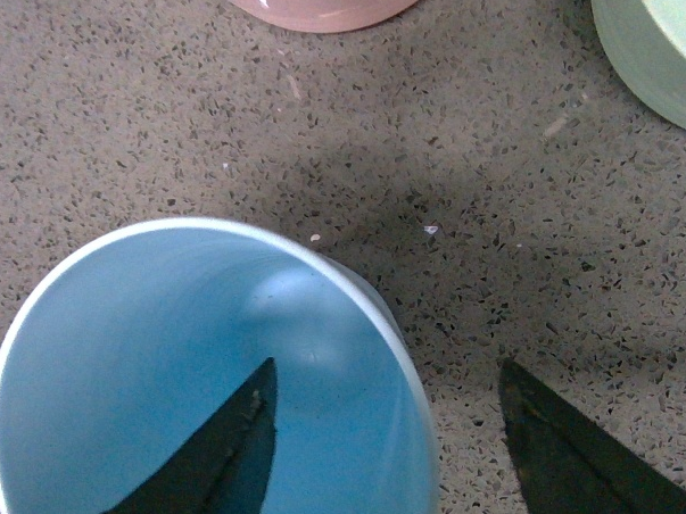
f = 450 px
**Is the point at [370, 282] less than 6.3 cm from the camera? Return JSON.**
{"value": false}

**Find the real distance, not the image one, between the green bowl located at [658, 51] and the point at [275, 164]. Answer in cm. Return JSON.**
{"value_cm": 10.8}

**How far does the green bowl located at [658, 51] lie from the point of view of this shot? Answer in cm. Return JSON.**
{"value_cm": 10.2}

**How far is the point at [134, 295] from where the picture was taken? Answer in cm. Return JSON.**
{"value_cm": 9.4}

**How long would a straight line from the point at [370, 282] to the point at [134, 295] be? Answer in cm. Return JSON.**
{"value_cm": 7.6}

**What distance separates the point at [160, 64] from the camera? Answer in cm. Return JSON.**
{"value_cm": 16.1}

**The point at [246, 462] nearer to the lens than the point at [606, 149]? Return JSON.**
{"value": true}

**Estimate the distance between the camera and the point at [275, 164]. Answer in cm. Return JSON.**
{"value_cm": 15.4}

